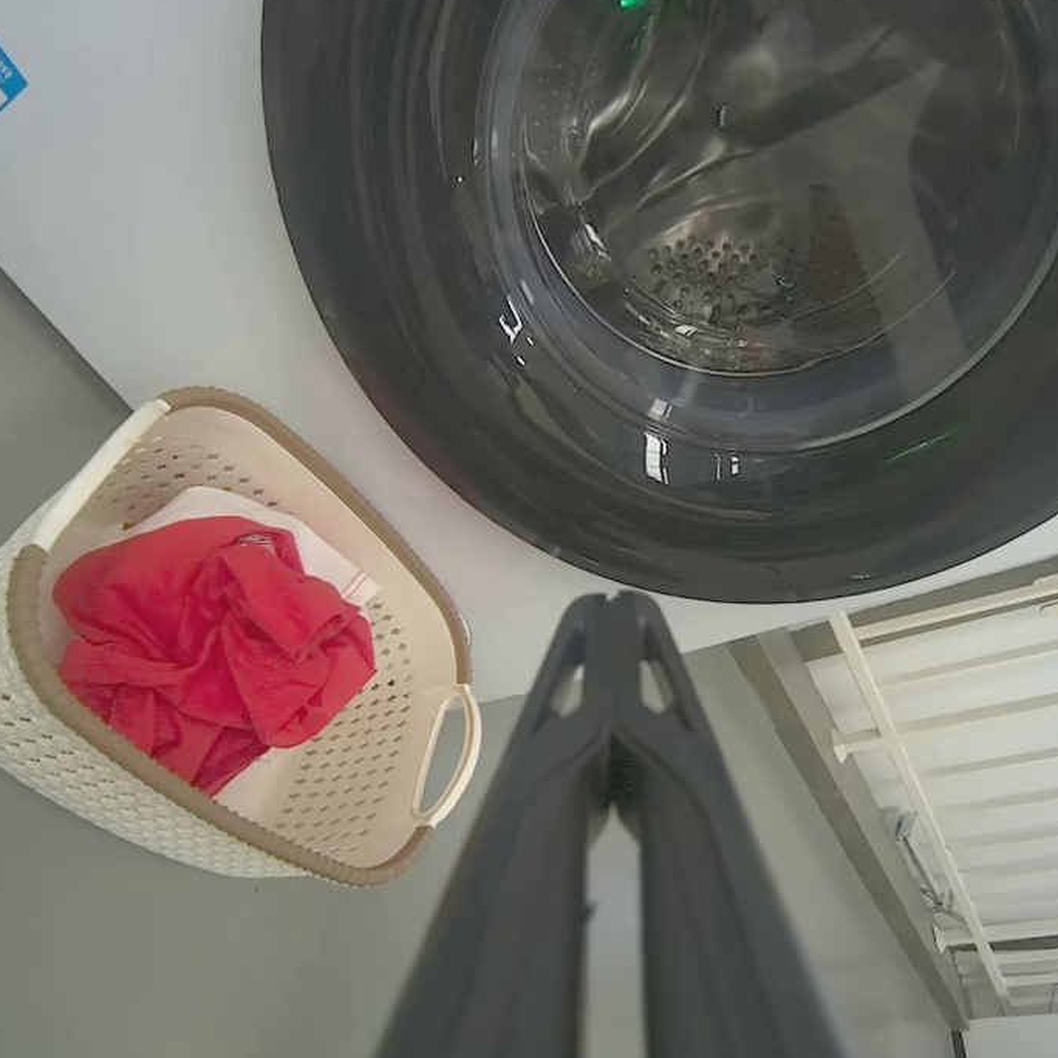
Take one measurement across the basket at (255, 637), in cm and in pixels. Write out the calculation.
Real size ≈ 23.4 cm
Opposite edges: (110, 829), (361, 499)
Size in pixels = √((361 - 110)² + (829 - 499)²) = 415 px
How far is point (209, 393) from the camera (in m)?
0.42
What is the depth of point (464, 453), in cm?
45.4
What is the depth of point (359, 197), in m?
0.38
